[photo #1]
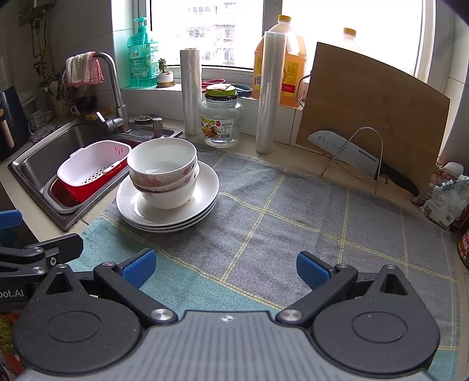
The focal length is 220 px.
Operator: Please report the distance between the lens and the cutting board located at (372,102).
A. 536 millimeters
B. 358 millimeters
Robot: B
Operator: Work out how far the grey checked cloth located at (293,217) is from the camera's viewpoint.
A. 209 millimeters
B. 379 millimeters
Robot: B
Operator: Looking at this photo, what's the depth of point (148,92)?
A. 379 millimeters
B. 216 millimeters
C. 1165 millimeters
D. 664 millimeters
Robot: D
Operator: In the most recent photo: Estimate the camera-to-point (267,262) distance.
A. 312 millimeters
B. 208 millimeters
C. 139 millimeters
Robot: A
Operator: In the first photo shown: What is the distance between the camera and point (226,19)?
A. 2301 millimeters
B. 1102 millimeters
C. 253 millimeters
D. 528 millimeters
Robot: D
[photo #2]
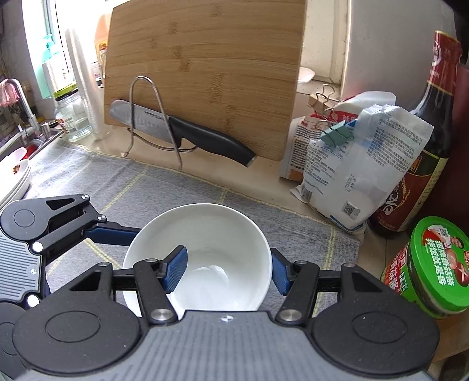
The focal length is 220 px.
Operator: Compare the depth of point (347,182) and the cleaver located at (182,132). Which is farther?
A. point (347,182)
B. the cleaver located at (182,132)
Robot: B
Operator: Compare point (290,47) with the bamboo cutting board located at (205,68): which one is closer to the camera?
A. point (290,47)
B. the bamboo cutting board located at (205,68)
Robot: A
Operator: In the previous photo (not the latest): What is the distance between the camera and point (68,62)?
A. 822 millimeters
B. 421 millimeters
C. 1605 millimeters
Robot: B
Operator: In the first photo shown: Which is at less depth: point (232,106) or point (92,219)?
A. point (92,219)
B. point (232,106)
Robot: A
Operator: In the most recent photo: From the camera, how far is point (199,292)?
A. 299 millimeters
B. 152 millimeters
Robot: B
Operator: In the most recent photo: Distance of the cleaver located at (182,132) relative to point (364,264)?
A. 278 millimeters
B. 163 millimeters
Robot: A
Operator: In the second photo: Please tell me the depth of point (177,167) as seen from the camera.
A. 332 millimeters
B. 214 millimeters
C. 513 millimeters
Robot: A
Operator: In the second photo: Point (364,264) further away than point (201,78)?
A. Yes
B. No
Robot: B
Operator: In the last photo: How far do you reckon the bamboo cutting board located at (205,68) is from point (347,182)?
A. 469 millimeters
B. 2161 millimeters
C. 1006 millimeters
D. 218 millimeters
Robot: D
